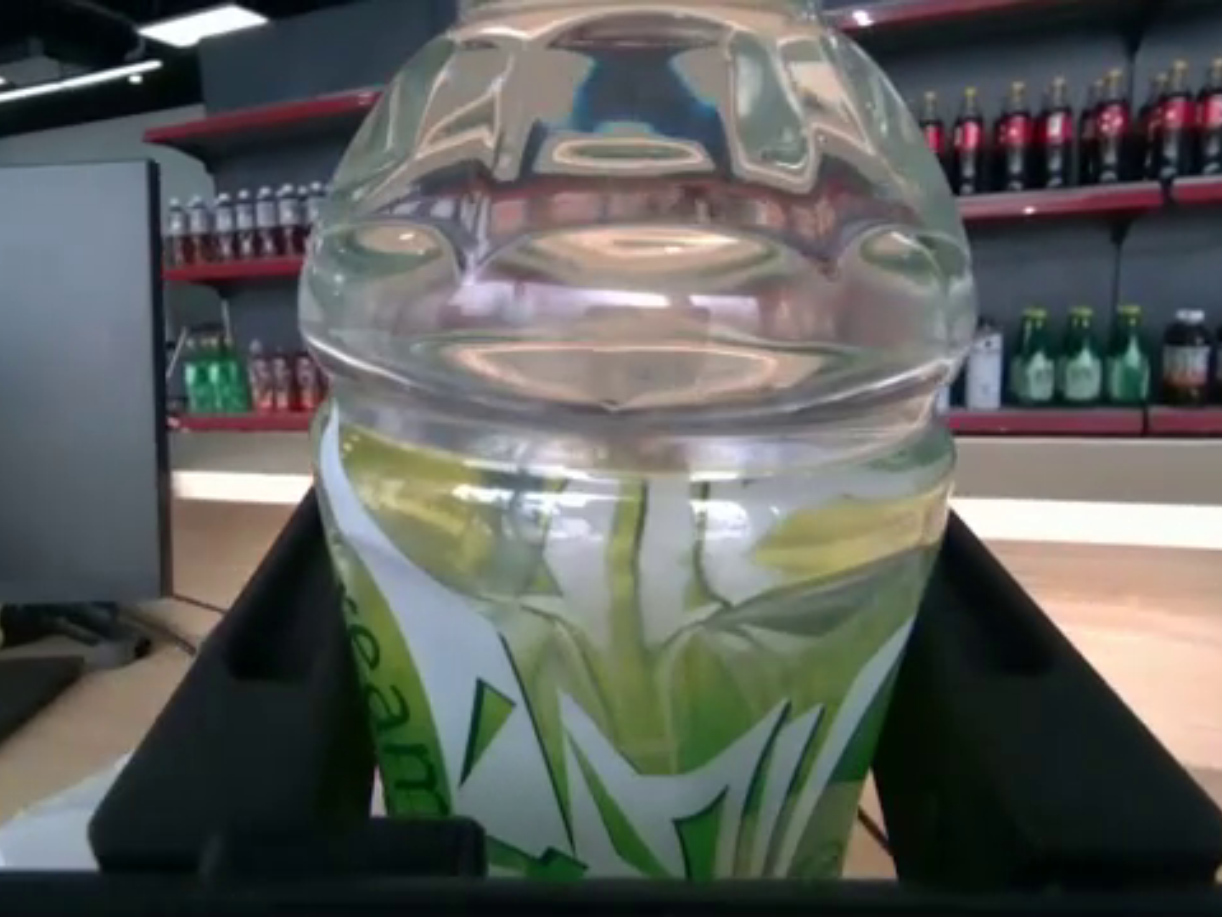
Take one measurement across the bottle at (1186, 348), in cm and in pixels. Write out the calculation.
Actual span ≈ 16.3 cm
Edges: (1183, 406), (1189, 312)
Apparent span = √((1189 - 1183)² + (406 - 312)²) = 94 px
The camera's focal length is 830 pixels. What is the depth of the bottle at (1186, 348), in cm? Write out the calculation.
Distance = focal length × actual span / apparent span = 830 × 16.3 / 94 = 143.9 cm
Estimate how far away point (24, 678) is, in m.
0.610
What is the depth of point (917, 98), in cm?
156.8
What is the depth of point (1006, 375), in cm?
159.0
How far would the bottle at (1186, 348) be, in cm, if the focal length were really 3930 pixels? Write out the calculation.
Distance = focal length × actual span / apparent span = 3930 × 16.3 / 94 = 681.5 cm
